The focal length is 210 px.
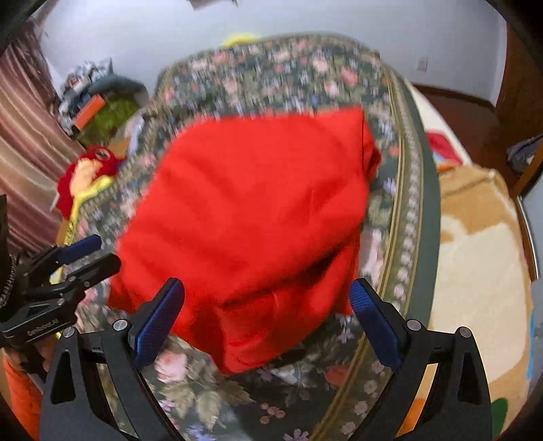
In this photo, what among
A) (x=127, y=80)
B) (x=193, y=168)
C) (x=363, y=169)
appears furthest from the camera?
(x=127, y=80)

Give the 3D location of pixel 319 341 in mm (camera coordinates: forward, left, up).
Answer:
(134, -40, -86)

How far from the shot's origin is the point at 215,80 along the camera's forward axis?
1.481 feet

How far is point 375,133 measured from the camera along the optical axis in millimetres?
247

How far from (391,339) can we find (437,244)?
0.164 m

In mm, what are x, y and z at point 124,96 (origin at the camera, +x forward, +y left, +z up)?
(1158, 1131, 1033)

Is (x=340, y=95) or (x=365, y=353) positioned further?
(x=340, y=95)

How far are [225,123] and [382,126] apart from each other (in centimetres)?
22.5

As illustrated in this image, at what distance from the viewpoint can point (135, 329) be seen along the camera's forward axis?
0.202ft

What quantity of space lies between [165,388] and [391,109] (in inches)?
20.95

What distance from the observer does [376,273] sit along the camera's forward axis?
0.168 m

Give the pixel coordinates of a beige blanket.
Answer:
[475, 258]

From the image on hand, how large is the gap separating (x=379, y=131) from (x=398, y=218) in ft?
0.471

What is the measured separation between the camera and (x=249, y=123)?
0.201 metres

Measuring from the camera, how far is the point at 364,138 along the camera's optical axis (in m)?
0.171

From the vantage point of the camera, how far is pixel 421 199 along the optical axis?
7.32 inches

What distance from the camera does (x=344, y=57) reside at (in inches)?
13.89

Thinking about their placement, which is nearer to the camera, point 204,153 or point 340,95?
point 204,153
